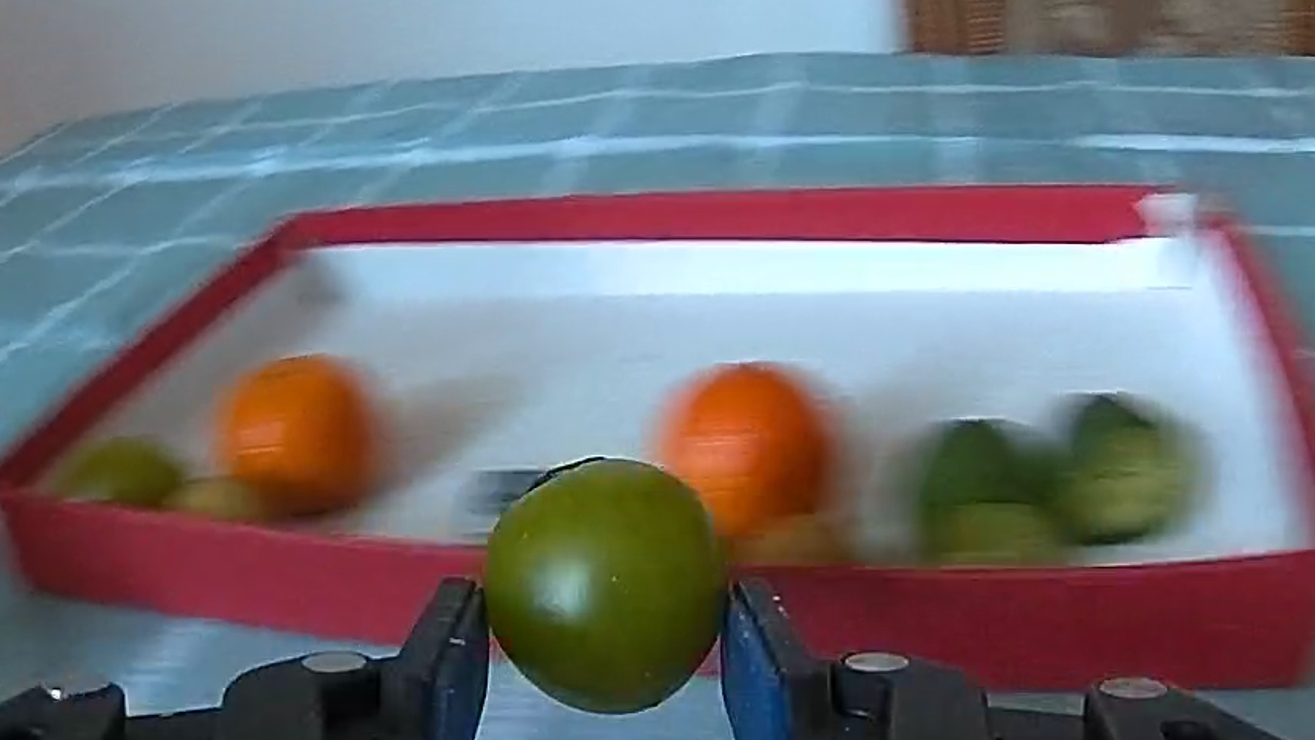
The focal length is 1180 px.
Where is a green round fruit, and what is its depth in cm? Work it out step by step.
Position in the image: (609, 567)
Endpoints: (605, 460), (605, 712)
Apparent size = 712 - 460 = 252 px
Physical size ≈ 2.8 cm
Distance = focal length × physical size / apparent size = 1180 × 2.8 / 252 = 13.1 cm
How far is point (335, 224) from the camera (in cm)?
39.9
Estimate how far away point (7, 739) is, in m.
0.08
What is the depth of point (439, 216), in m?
0.39
